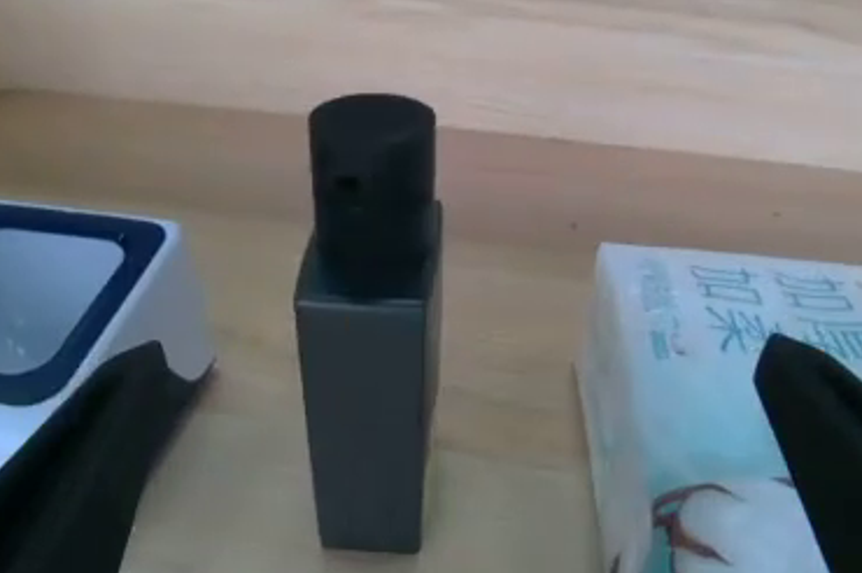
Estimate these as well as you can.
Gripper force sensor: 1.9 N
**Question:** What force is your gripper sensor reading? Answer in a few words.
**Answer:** 1.9 N

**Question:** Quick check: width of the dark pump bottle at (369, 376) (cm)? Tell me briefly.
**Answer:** The dark pump bottle at (369, 376): about 3.3 centimeters.

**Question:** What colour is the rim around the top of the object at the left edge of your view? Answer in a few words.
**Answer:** Dark navy blue

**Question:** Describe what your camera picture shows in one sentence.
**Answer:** Two black gripper fingers are spread apart over a light wooden surface, with a dark rectangular bottle standing between a white container with a blue rim and a soft pack printed with cotton.

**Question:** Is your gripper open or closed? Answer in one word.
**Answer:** Open

